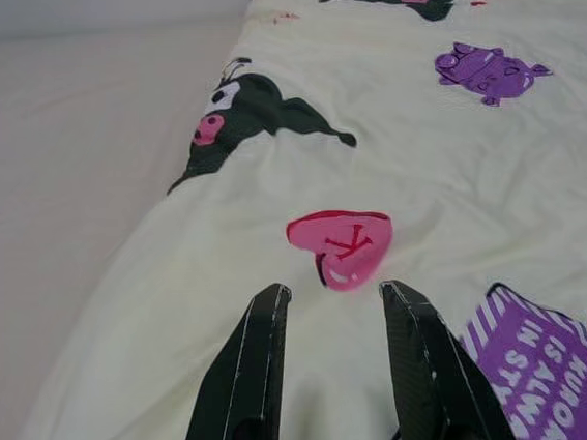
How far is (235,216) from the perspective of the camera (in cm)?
31.0

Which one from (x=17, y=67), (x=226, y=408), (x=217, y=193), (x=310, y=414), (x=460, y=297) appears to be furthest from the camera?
(x=17, y=67)

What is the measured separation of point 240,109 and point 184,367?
0.278 meters

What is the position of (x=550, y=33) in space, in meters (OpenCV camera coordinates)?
(0.302, -0.219, 0.489)

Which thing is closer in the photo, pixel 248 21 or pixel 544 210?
pixel 544 210

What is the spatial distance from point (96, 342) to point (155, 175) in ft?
0.859

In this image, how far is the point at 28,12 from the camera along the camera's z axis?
883 millimetres

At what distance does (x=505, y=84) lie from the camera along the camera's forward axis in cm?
43.2

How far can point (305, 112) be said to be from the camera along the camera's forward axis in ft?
1.367

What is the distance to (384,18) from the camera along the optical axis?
23.41 inches

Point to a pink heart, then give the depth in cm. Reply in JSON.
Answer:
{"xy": [343, 246], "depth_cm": 26.9}

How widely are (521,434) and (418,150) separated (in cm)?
23.5

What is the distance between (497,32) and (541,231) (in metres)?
0.342

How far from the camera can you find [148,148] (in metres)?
0.521

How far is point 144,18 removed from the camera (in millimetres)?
873

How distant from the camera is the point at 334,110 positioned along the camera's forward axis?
42.0 cm

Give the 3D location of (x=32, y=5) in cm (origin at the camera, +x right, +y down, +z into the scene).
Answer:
(-52.5, -43.2, 87.4)

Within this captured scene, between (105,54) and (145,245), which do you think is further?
(105,54)
